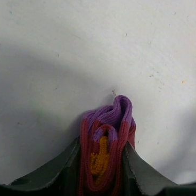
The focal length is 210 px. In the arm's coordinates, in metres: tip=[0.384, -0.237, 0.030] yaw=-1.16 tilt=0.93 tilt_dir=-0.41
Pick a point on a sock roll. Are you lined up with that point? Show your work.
Sock roll: pixel (104, 170)
Where the gripper would land if lowered straight down: (86, 136)
Error right in the picture ≈ -0.015 m (as if seen from straight overhead; perspective puts the point's pixel right of the landing spot)
Error up in the picture ≈ -0.007 m
Picture right, in the arm's axes = (cos(yaw), sin(yaw)) = (cos(-1.16), sin(-1.16)) = (0.399, -0.917)
Picture up, in the arm's axes = (-sin(yaw), cos(yaw)) = (0.917, 0.399)
Move = error right × picture right + error up × picture up = -0.015 × (0.399, -0.917) + (-0.007) × (0.917, 0.399) = (-0.012, 0.011) m
New position = tip + move = (0.384, -0.237) + (-0.012, 0.011) = (0.372, -0.226) m
Distance to move = √((-0.012)² + 0.011²) = 0.016 m
Lined up (within 0.02 m)? 0.016 < 0.02, so yes
